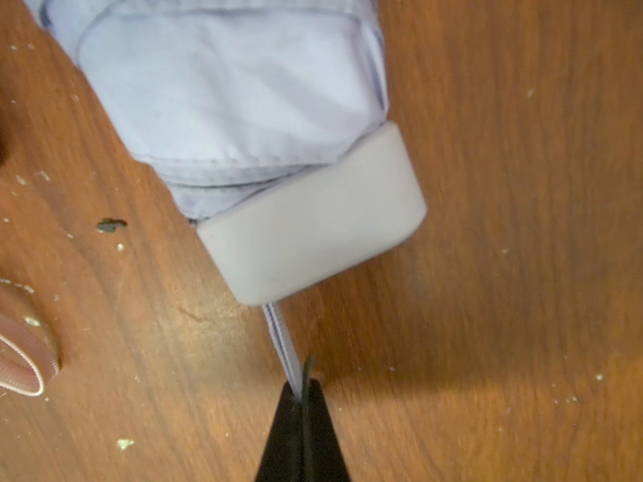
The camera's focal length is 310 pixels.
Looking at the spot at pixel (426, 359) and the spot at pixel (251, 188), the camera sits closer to the spot at pixel (251, 188).
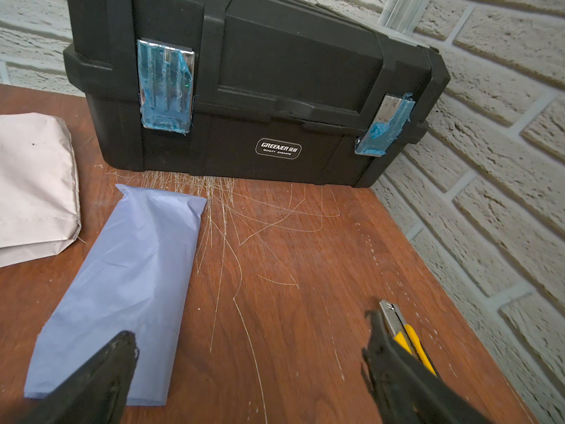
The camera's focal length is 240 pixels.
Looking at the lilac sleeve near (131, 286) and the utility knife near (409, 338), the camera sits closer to the lilac sleeve.
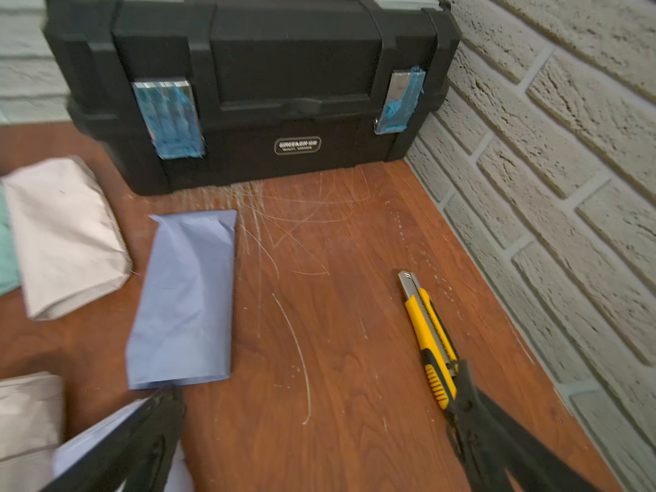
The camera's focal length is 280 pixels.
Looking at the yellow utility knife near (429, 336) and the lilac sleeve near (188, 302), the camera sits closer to the lilac sleeve.
